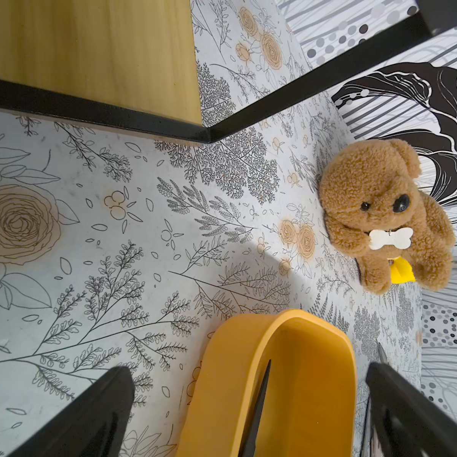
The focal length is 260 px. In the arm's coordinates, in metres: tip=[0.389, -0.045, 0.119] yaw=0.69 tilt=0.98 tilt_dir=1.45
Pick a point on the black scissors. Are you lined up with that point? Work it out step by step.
Black scissors: at (251, 432)
Spot straight below the gripper: (124, 329)
Offset right in the picture ≈ 0.109 m
Offset up in the picture ≈ -0.096 m
Picture right, in the arm's axes = (cos(yaw), sin(yaw)) = (cos(0.69), sin(0.69)) = (0.771, 0.637)
Picture up, in the arm's axes = (-sin(yaw), cos(yaw)) = (-0.637, 0.771)
Move = offset right × picture right + offset up × picture up = 0.109 × (0.771, 0.637) + (-0.096) × (-0.637, 0.771) = (0.145, -0.005) m
Goal = tip + move = (0.389, -0.045) + (0.145, -0.005) = (0.534, -0.050) m
Length of the move = √(0.145² + (-0.005)²) = 0.145 m
Lined up (within 0.02 m)? 0.145 ≥ 0.02, so no
